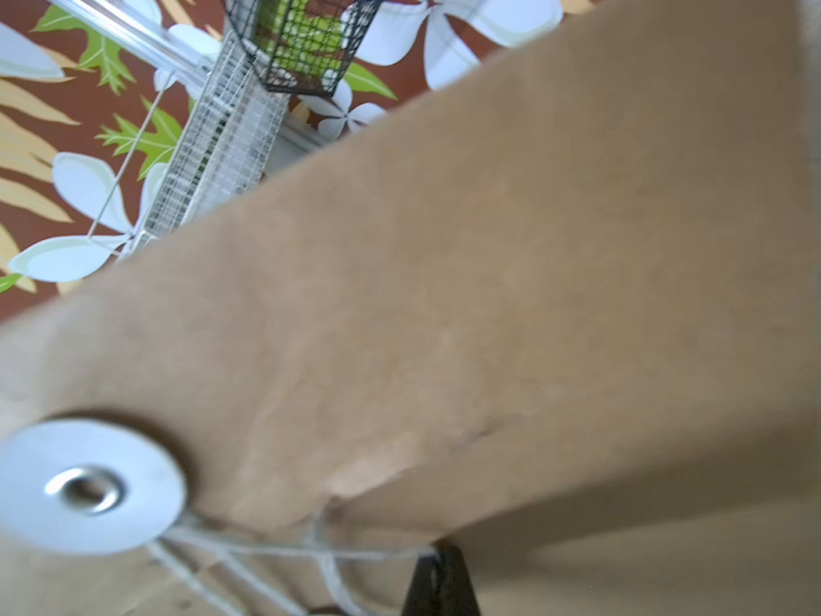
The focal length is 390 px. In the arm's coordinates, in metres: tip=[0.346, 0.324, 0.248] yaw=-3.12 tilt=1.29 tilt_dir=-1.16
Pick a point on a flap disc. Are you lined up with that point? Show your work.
Flap disc: pixel (83, 485)
Going straight down, the gripper lands at: (438, 570)
Error right in the image ≈ -0.004 m
Error up in the image ≈ 0.005 m
Image right, in the arm's axes = (cos(yaw), sin(yaw)) = (cos(-3.12), sin(-3.12)) = (-1.000, -0.022)
Image up, in the arm's axes = (-sin(yaw), cos(yaw)) = (0.022, -1.000)
Move = error right · image right + error up · image up = -0.004 · (-1.000, -0.022) + 0.005 · (0.022, -1.000) = (0.004, -0.005) m
New position = tip + move = (0.346, 0.324) + (0.004, -0.005) = (0.350, 0.319) m
Length of the move = √(0.004² + (-0.005)²) = 0.006 m
Lined up (within 0.02 m)? 0.006 < 0.02, so yes
